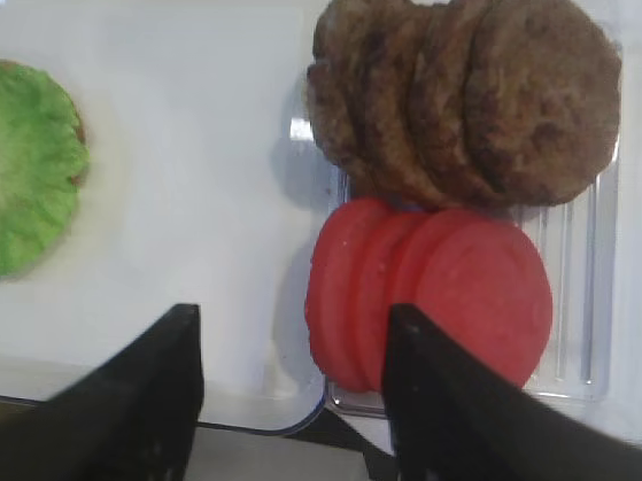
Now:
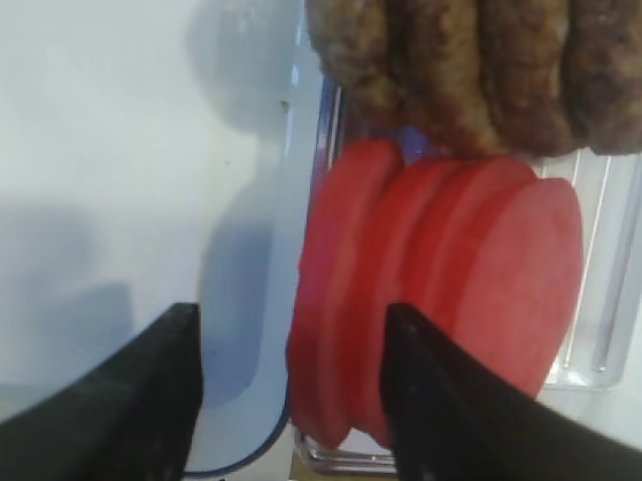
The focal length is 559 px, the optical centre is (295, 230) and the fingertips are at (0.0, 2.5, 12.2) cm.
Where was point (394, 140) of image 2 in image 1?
[386, 201]
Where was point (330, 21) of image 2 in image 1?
[321, 130]
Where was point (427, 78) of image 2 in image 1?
[377, 156]
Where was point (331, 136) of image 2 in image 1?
[344, 200]
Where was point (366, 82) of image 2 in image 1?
[346, 161]
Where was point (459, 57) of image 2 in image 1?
[393, 144]
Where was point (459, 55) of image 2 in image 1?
[393, 143]
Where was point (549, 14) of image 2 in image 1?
[443, 119]
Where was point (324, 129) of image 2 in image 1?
[340, 199]
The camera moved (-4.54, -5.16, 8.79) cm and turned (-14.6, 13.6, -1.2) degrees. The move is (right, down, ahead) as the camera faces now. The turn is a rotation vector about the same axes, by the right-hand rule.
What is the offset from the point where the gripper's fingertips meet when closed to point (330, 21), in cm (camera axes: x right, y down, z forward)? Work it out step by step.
Same point in image 1: (321, 130)
Lens distortion: small
With the camera's turn undone = (321, 130) rotated by (14.6, -13.6, 1.2) degrees = (187, -32)
Shift in x = 187 - 330 = -143 px
Pixels from centre = 187 - 295 = -108 px
Depth = (focal length × move right - pixels from centre × move ahead) / shift = (559 × (-4.54) - (-108) × 8.79) / (-143) = (-2537.86 - (-949.32)) / (-143) = -1588.54 / (-143) = 11.1 cm
Right of the camera = (x - centre x) × depth / focal length = (330 - 295) × 11.1 / 559 = 0.7 cm
Down from the camera = (y - centre y) × depth / focal length = (21 - 230) × 11.1 / 559 = -4.2 cm
Offset = (right, down, depth) - fingertips = (0.7, -4.2, 11.1) - (0.0, 2.5, 12.2) = (0.7, -6.7, -1.1) cm
Would closing now pinch that exact spot? no
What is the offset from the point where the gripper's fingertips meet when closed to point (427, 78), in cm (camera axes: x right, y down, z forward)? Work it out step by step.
Same point in image 1: (377, 156)
Lens distortion: small
With the camera's turn undone = (377, 156) rotated by (14.6, -13.6, 1.2) degrees = (247, 3)
Shift in x = 247 - 427 = -180 px
Pixels from centre = 247 - 295 = -48 px
Depth = (focal length × move right - pixels from centre × move ahead) / shift = (559 × (-4.54) - (-48) × 8.79) / (-180) = (-2537.86 - (-421.92)) / (-180) = -2115.94 / (-180) = 11.8 cm
Right of the camera = (x - centre x) × depth / focal length = (427 - 295) × 11.8 / 559 = 2.8 cm
Down from the camera = (y - centre y) × depth / focal length = (78 - 230) × 11.8 / 559 = -3.2 cm
Offset = (right, down, depth) - fingertips = (2.8, -3.2, 11.8) - (0.0, 2.5, 12.2) = (2.8, -5.7, -0.4) cm
Would closing now pinch that exact spot? no
